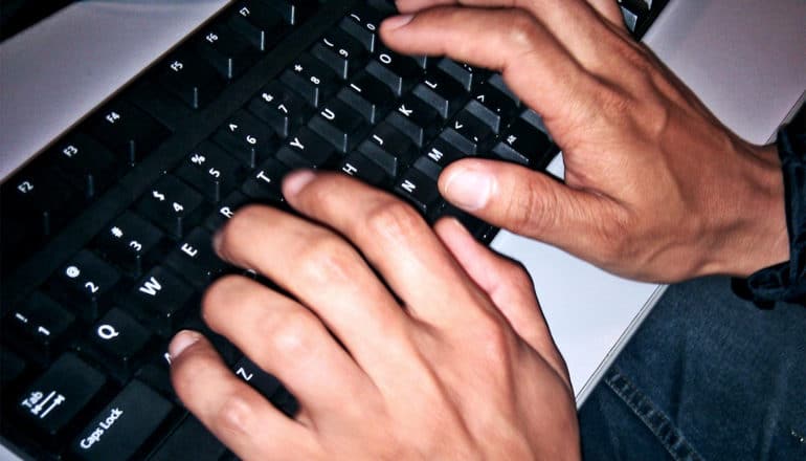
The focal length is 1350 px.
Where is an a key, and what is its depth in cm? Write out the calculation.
Pixel: (60, 394)
Edges: (30, 421), (91, 367)
Span in pixels = √((91 - 30)² + (421 - 367)²) = 81 px
Physical span ≈ 2.2 cm
Distance = focal length · physical span / span in pixels = 1350 · 2.2 / 81 = 36.7 cm
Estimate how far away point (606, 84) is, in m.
0.451
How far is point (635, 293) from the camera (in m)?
0.443
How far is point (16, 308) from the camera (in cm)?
36.8
